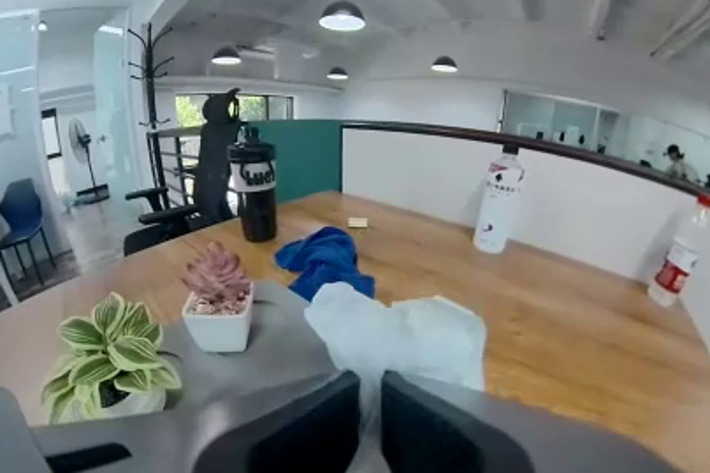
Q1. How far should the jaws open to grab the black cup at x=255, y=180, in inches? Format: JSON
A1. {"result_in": 3.1}

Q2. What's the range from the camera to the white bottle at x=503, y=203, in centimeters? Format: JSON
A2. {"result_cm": 46.4}

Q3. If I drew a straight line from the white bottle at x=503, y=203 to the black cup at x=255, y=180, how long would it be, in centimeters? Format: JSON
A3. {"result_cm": 45.3}

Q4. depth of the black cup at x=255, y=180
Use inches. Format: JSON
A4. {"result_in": 17.3}

